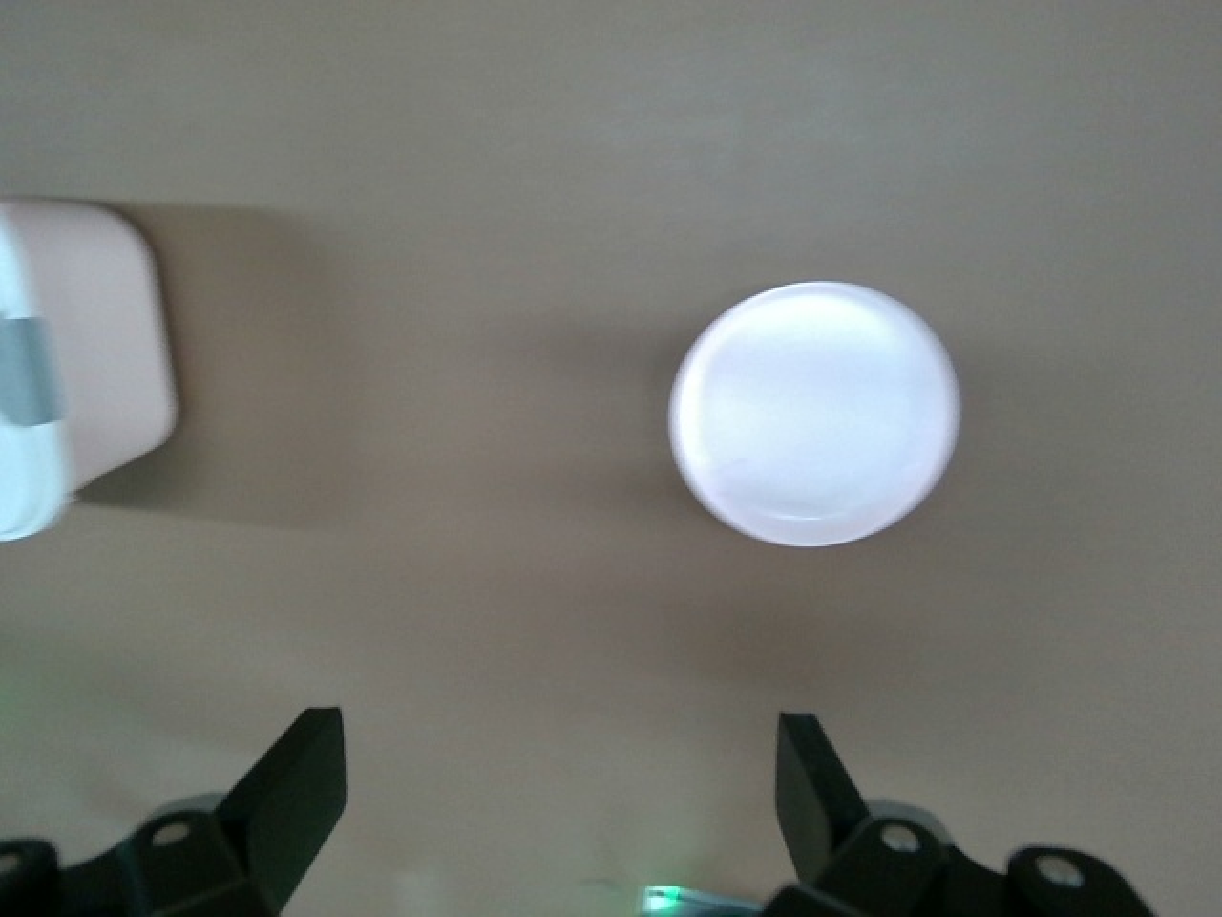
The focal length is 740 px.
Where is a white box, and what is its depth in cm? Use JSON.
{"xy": [58, 373], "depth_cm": 46.6}
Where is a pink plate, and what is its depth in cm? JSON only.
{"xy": [816, 413], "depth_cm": 51.1}
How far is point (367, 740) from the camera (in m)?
0.680
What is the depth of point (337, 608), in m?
0.642
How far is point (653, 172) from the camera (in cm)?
48.8
